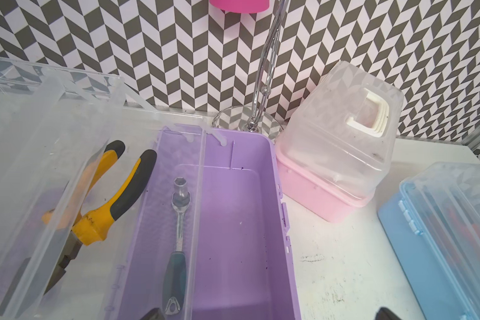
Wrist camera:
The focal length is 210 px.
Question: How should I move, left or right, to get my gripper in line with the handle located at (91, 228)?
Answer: left

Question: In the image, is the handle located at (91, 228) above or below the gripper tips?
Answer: above

